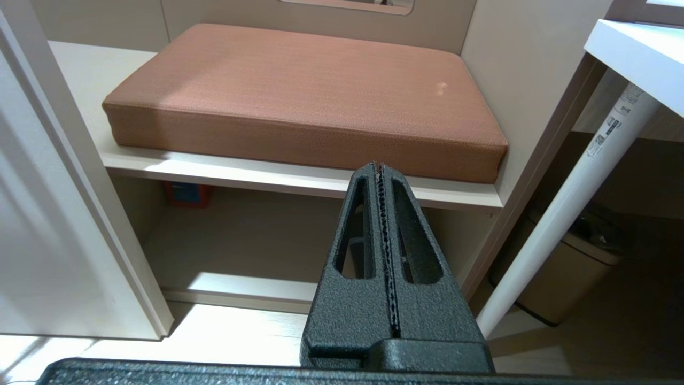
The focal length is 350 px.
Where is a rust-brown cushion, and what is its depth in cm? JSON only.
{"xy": [305, 91], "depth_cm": 62.5}
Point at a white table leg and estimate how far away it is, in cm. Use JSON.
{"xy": [576, 197], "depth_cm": 46.6}
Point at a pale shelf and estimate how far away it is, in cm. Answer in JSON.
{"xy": [267, 179], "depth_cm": 58.1}
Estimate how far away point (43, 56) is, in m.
0.395
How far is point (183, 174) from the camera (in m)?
0.575
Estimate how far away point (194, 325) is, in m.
0.805
